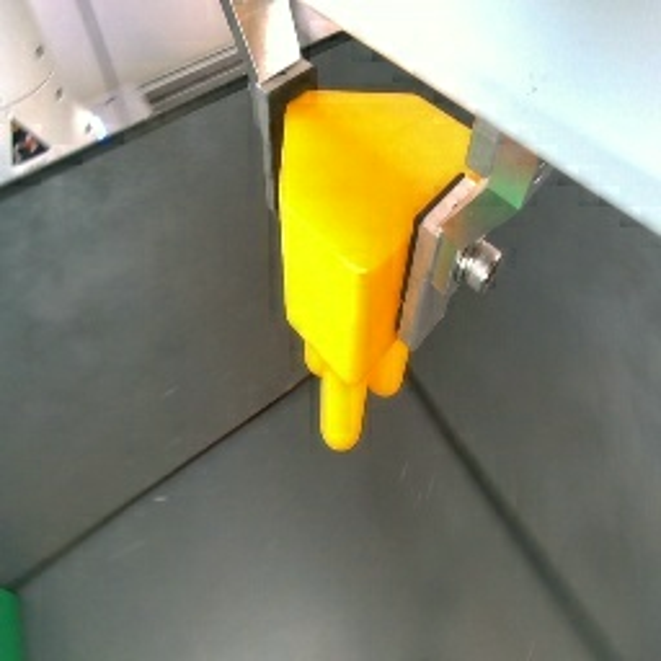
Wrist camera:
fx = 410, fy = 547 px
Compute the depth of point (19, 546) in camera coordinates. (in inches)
Point (19, 546) sits about 12.8 inches away.

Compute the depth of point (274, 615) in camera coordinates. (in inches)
Point (274, 615) sits about 12.2 inches away.

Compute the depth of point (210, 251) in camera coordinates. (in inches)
Point (210, 251) sits about 14.1 inches away.

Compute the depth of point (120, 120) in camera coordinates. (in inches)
Point (120, 120) sits about 24.3 inches away.

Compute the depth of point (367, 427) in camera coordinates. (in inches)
Point (367, 427) sits about 15.0 inches away.

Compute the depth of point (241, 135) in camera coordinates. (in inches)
Point (241, 135) sits about 14.1 inches away.

